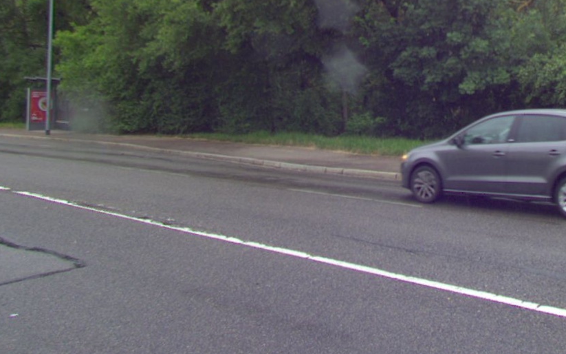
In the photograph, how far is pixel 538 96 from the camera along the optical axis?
18186 millimetres

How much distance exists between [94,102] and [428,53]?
20715 mm

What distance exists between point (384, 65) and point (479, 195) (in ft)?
39.4

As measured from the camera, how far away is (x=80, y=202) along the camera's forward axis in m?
10.4

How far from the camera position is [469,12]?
59.8ft

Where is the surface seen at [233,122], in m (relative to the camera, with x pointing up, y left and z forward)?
(2.17, 1.90, 28.34)

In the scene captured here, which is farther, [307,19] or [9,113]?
[9,113]

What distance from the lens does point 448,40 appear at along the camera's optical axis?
18394 millimetres

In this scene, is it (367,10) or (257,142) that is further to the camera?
(257,142)

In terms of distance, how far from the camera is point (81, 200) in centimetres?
1063

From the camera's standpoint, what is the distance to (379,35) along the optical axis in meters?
20.2

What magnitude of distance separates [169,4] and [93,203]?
711 inches

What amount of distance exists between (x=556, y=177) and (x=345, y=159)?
10.4m

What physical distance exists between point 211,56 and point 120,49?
5.35 m

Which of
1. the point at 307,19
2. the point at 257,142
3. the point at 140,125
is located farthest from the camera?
the point at 140,125

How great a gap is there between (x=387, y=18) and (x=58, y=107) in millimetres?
29276

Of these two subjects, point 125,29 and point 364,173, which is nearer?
point 364,173

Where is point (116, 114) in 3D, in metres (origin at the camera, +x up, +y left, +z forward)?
(3.00, 7.79, 34.63)

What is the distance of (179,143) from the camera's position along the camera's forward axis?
29.7m

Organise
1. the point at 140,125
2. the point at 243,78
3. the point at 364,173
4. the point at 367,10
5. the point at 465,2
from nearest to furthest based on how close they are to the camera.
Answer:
the point at 364,173 < the point at 465,2 < the point at 367,10 < the point at 243,78 < the point at 140,125

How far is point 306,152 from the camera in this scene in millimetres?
21356

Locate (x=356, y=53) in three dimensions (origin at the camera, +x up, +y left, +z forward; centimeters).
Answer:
(397, -243, 2252)

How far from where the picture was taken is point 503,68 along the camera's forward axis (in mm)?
18655
